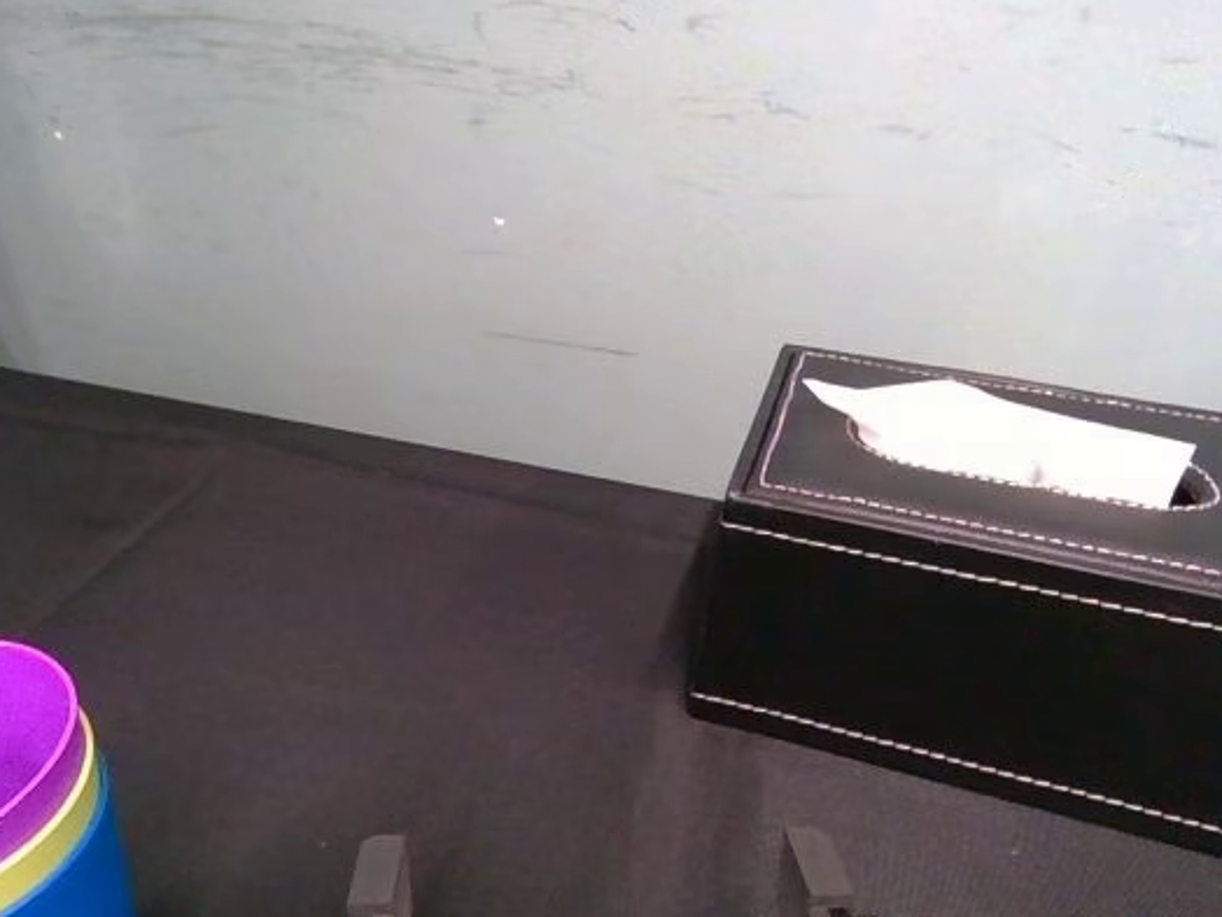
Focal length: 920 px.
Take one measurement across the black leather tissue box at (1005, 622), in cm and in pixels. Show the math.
Actual size: about 14.5 cm
Endpoints: (978, 787), (1046, 385)
Apparent size = sqrt((1046 - 978)^2 + (787 - 385)^2) = 408 px
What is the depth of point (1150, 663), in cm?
26.1
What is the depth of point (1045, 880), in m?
0.28
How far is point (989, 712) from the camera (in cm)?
28.9
